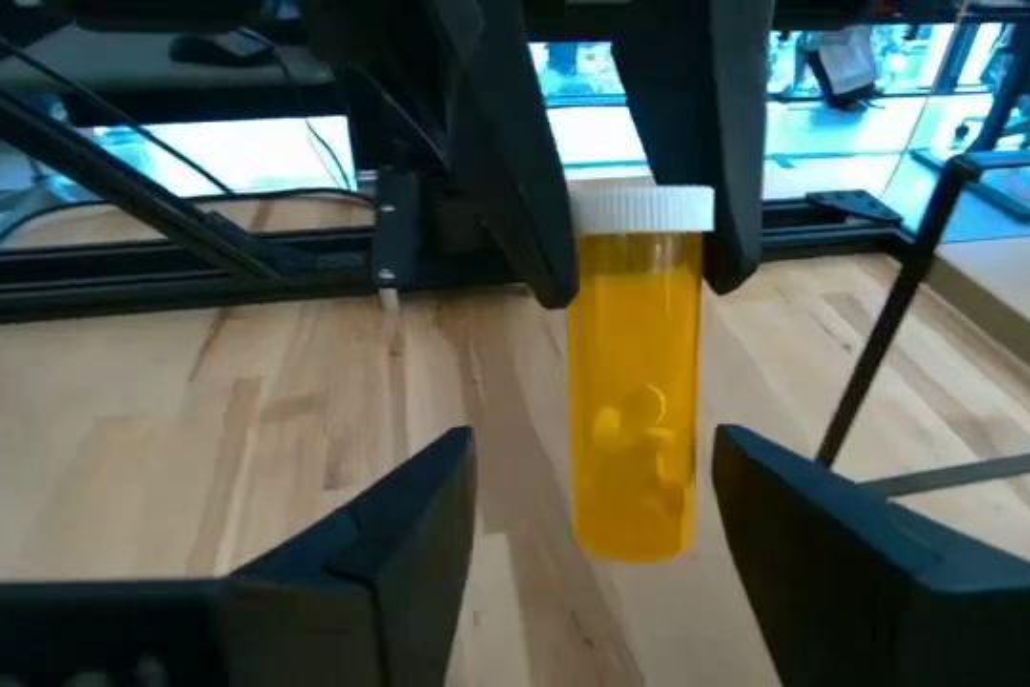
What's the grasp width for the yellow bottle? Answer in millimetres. 21 mm
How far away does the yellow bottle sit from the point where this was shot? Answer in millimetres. 97 mm
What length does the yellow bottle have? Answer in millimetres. 58 mm
